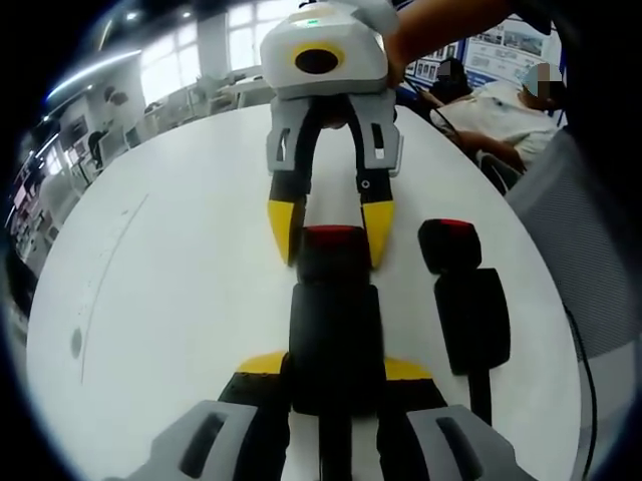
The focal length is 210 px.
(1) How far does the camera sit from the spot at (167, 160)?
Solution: Roughly 31.6 centimetres.
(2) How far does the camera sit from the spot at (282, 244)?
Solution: Roughly 15.8 centimetres.
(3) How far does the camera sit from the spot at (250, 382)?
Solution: Roughly 7.5 centimetres.
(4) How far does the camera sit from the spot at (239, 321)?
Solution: Roughly 13.8 centimetres.
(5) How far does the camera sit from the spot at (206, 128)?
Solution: Roughly 41.9 centimetres.
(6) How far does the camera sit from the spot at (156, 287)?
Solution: Roughly 14.9 centimetres.
